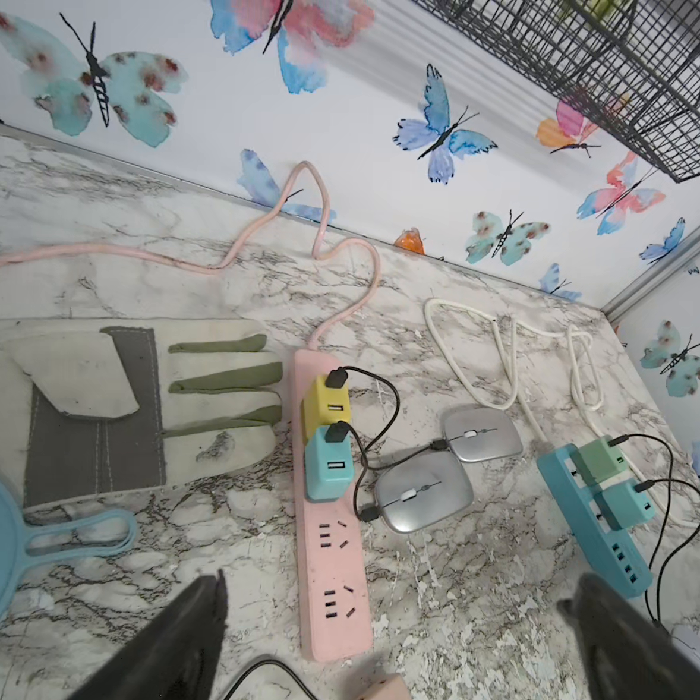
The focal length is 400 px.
How close are the fingertips to the yellow charger at x=325, y=405, distance-wise? Round it.
=> 21 cm
How close are the fingertips to the teal charger at x=328, y=465, distance-wise? Round it.
=> 19 cm
How close are the fingertips to the cabled mouse at x=426, y=497, distance-wise? Round it.
=> 28 cm
